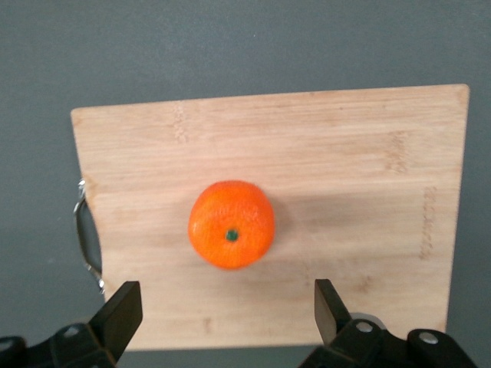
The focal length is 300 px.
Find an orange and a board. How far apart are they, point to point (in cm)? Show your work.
Orange: at (231, 226), depth ≈ 21.5 cm
Board: at (357, 168), depth ≈ 25.5 cm
Difference across the image ≈ 11.5 cm
Depth difference = 25.5 - 21.5 = 4.0 cm
Distance = √(difference across the image² + depth difference²) = √(11.5² + 4.0²) = 12.2 cm
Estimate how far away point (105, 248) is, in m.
0.277
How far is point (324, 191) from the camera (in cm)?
26.0
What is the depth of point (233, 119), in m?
0.249
